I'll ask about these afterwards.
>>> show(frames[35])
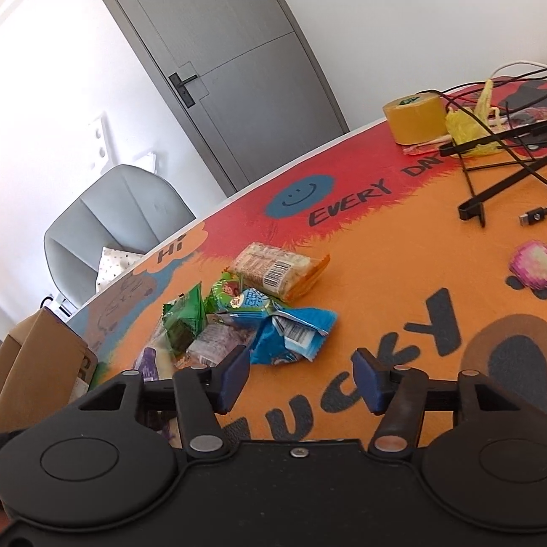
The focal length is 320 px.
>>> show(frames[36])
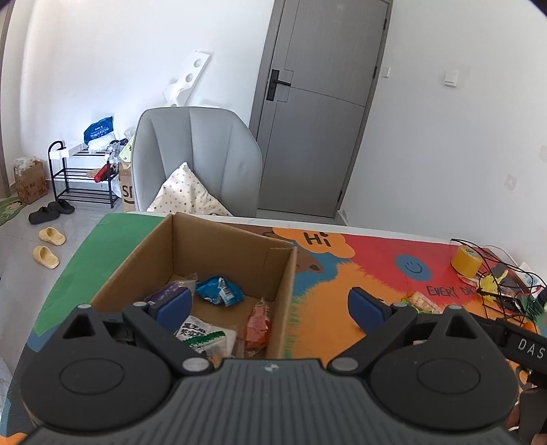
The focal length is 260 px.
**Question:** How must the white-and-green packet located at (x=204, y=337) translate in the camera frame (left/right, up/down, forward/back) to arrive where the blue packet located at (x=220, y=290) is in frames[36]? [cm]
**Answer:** 0.0 centimeters right, 2.4 centimeters up, 7.9 centimeters forward

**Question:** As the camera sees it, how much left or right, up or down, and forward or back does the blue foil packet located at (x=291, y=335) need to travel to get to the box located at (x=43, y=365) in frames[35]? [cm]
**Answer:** 26.3 centimeters left, 5.7 centimeters down, 5.2 centimeters forward

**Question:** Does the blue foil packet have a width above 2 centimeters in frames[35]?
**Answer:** yep

